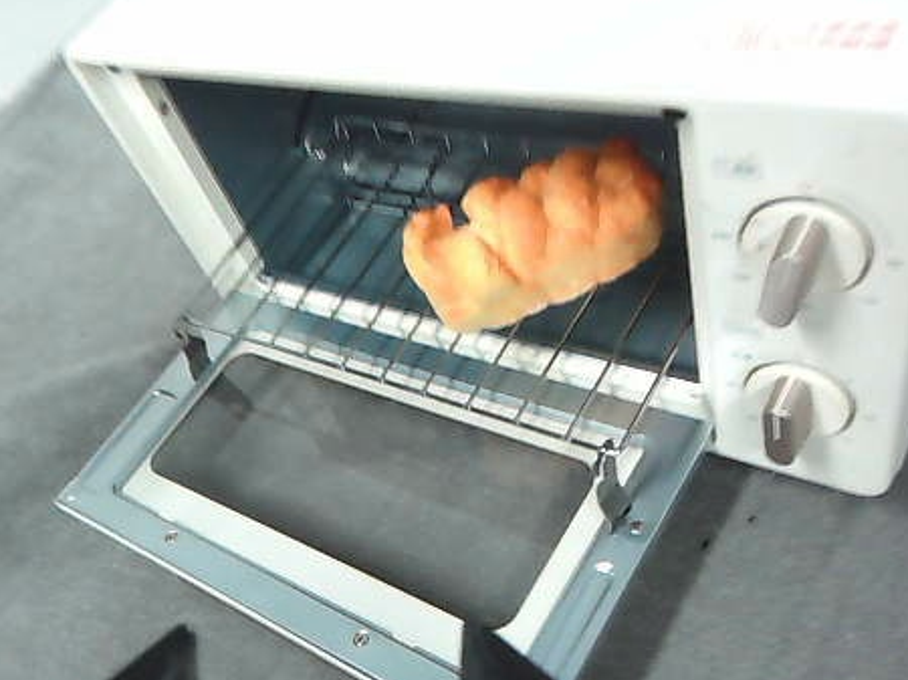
- How far should the jaws open to grab the golden-orange bread at pixel (570, 227) (cm)? Digits only.
= 5.2
- In the real world, how long is the golden-orange bread at pixel (570, 227) (cm)? Digits only.
= 10.1
- Which one's nearer, the rack or the golden-orange bread at pixel (570, 227)?
= golden-orange bread
